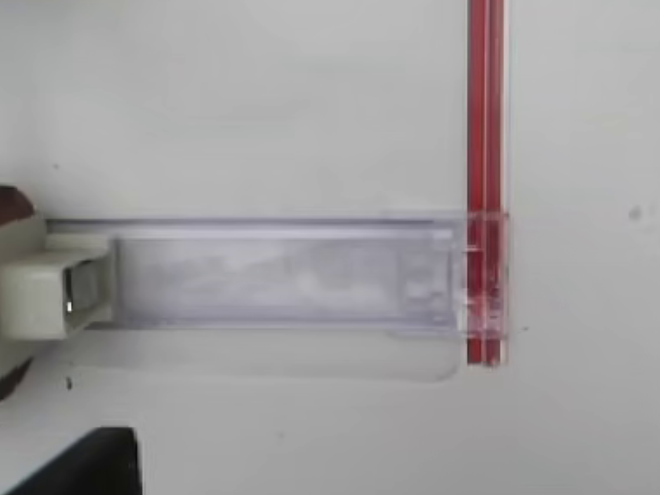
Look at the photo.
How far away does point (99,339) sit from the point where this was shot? 27.0 centimetres
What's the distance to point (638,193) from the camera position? 24.2 centimetres
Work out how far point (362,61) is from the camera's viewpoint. 24.7 centimetres
